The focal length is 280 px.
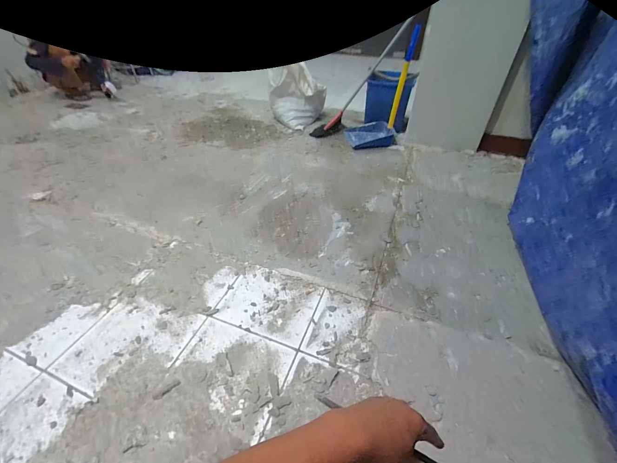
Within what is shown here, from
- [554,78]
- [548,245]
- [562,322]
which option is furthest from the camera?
[554,78]

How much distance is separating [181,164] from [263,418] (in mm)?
1363

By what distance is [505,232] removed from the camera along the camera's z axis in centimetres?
114.6

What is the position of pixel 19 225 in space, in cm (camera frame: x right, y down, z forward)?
(-120.5, -2.4, 118.7)

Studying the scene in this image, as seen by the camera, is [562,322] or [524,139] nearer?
[562,322]

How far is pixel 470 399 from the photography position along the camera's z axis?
703 mm

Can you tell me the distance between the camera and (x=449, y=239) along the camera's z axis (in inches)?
45.16

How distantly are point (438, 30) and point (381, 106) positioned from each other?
0.462 metres

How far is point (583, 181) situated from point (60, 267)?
177.8cm

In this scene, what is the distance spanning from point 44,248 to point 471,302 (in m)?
1.555

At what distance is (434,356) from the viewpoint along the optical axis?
0.780 metres

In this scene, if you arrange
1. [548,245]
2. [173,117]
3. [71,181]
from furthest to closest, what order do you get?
[173,117]
[71,181]
[548,245]

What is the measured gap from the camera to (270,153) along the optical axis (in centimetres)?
169.6

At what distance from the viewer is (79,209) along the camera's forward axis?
1.280m

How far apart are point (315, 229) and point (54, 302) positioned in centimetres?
92.0

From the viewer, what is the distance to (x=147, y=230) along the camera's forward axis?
116.1 cm

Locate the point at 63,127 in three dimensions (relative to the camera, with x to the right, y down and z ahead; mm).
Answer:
(-1709, -722, 1984)

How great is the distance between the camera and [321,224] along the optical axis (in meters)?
1.210

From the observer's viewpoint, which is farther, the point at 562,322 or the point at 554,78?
the point at 554,78

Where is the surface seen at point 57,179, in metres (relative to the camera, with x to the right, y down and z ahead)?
(-1.304, -0.270, 1.483)

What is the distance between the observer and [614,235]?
2.398 ft

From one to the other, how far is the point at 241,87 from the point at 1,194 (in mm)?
1761
